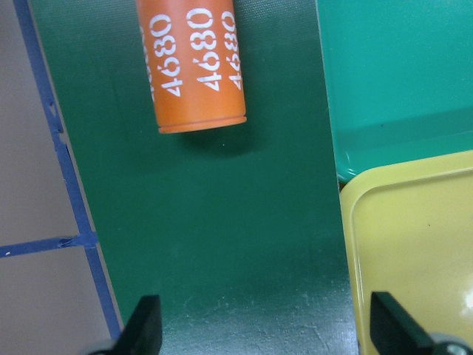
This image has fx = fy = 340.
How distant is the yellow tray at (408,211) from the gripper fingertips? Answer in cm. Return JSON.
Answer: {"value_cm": 18.0}
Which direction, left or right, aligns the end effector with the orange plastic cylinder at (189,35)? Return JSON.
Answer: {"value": "left"}
